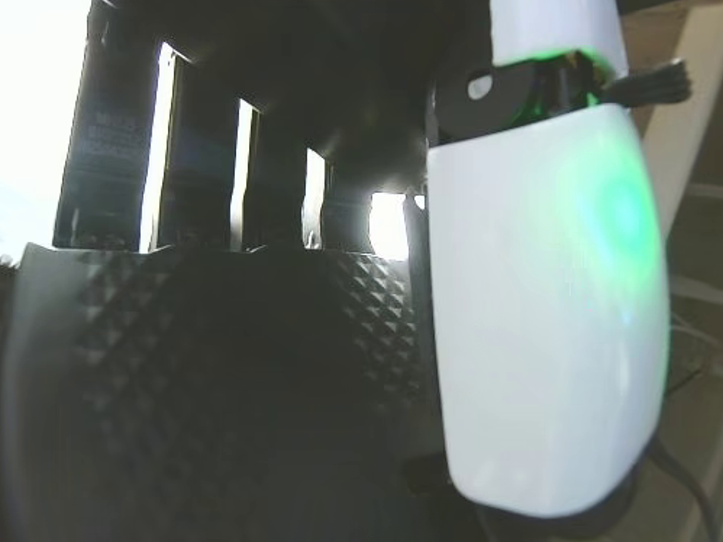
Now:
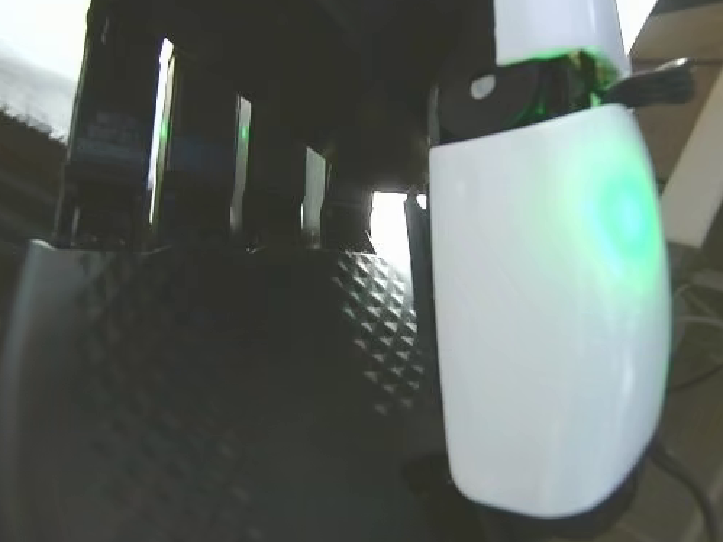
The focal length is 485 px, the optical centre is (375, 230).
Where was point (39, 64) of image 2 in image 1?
out of view
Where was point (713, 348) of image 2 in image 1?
[685, 356]
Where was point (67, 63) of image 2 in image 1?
out of view
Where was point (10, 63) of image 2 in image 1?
out of view
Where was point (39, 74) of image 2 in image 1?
out of view
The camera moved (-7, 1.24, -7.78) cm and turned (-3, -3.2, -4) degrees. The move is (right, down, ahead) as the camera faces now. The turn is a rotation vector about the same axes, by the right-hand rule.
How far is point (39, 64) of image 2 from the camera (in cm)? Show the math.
Match in image 1: out of view, so can't triangulate
Estimated depth: about 33.7 cm
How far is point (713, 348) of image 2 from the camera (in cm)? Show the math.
Match in image 1: (685, 356)
Lens distortion: small
With the camera's turn undone = (685, 356) rotated by (3, 3.2, 4) degrees = (711, 356)
Parallax in y = 356 - 348 = 8 px, too small to triangulate
Estimated depth: about 194.0 cm
